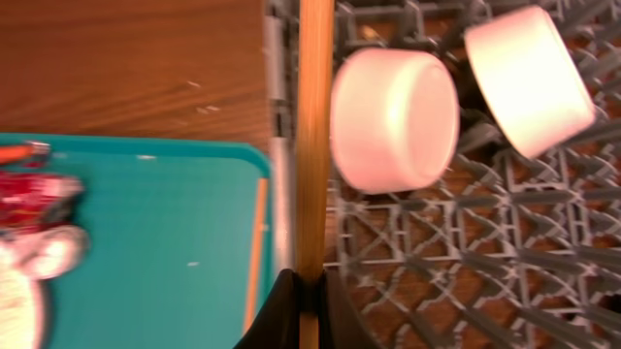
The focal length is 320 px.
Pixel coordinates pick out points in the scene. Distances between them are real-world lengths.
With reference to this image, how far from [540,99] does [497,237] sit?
14.0 centimetres

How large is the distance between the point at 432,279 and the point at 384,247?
0.174ft

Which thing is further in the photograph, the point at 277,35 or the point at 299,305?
the point at 277,35

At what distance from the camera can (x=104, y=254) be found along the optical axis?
32.6 centimetres

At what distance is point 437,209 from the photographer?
30.2 centimetres

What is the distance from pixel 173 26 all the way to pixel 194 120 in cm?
11.6

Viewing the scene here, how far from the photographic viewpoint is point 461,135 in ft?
0.900

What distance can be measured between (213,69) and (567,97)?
31.7cm

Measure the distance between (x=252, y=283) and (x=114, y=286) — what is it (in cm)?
14.5

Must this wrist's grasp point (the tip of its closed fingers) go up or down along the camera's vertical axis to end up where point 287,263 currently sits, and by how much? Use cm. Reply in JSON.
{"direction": "down", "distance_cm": 2.7}

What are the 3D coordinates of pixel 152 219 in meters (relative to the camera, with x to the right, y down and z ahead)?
(-0.162, 0.049, 0.328)

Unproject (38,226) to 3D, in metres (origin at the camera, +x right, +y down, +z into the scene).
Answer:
(-0.263, 0.052, 0.304)

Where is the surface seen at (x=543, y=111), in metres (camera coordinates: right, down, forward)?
(0.161, -0.042, 0.212)

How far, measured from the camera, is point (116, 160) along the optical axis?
33.7 centimetres

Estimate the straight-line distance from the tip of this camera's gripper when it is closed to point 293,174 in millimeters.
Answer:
142

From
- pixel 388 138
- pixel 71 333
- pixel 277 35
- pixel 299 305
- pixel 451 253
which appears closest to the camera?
pixel 299 305

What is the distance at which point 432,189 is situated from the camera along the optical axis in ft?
1.010

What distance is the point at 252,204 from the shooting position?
324mm

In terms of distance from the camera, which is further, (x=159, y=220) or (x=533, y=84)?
(x=159, y=220)

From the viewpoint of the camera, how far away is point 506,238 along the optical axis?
0.292 meters

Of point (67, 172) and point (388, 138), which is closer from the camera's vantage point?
point (388, 138)

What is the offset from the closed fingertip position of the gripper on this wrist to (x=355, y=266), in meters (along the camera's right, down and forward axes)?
(0.046, 0.054, 0.206)

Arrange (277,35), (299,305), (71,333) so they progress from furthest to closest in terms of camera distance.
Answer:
(71,333)
(277,35)
(299,305)

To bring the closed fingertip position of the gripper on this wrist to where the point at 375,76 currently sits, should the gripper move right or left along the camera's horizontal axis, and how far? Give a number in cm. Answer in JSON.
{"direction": "right", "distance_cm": 4.5}

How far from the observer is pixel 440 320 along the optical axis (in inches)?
11.58

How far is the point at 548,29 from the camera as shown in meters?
0.207

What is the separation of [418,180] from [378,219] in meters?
0.092
